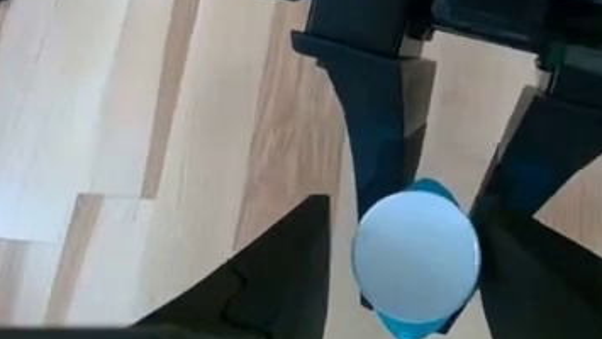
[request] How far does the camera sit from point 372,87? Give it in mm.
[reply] Measured from the camera, point 372,87 is 125 millimetres away.
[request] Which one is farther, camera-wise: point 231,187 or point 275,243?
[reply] Between point 275,243 and point 231,187, the one that lies farther from the camera is point 231,187.
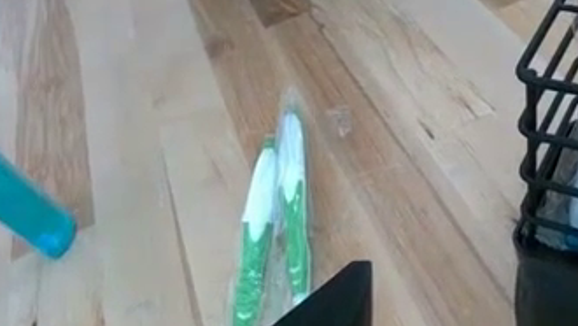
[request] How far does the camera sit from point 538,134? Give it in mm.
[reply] Measured from the camera, point 538,134 is 175 millimetres away.
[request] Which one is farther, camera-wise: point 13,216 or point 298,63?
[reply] Between point 298,63 and point 13,216, the one that lies farther from the camera is point 298,63.
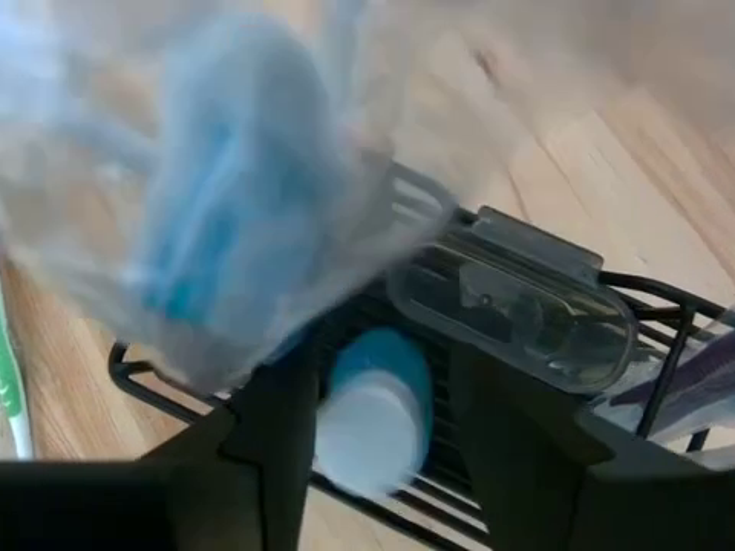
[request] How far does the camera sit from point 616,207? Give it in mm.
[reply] Measured from the camera, point 616,207 is 204 millimetres away.
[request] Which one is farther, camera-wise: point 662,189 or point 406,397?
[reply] Between point 406,397 and point 662,189, the one that lies farther from the camera is point 662,189.
